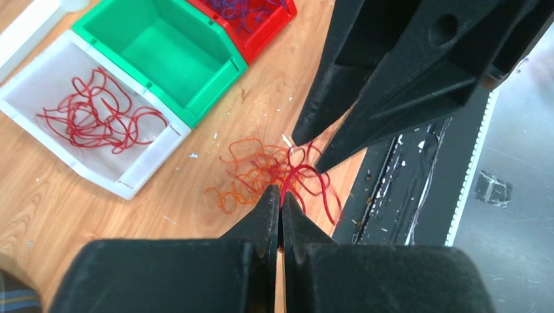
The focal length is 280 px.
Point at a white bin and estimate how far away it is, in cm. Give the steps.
Location: (35, 90)
Endpoints: (57, 156), (125, 73)
Size in the image = sqrt((125 - 57)**2 + (156 - 73)**2) = 107 px
Physical size ~ 11.9 cm
Distance from the camera = focal length * physical size / size in the image = 280 * 11.9 / 107 = 31.1 cm
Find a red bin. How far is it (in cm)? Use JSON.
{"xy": [243, 17], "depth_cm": 44.3}
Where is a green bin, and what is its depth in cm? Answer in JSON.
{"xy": [164, 42], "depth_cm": 42.8}
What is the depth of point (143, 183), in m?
0.359
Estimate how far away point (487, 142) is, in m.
0.443
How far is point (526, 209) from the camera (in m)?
0.425
